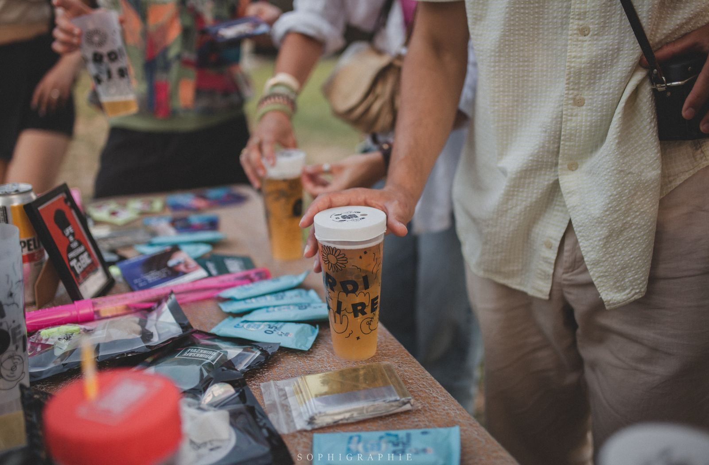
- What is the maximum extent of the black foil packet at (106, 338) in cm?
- Probably 19.6 cm.
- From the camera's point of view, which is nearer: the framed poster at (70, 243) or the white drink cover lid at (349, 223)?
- Looks like the white drink cover lid.
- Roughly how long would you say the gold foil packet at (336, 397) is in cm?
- 15.0 cm.
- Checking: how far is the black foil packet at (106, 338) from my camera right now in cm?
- 89.3 cm, roughly.
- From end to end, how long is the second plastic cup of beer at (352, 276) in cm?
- Around 17.6 cm long.
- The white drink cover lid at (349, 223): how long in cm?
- Looks like 8.1 cm.
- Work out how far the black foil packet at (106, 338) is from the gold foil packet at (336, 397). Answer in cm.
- 30.1 cm
